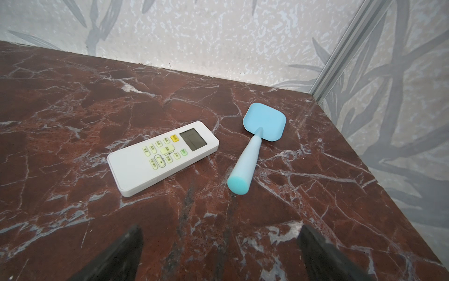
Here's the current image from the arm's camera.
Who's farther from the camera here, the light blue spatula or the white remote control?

the light blue spatula

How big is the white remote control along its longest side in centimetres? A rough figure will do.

13 centimeters

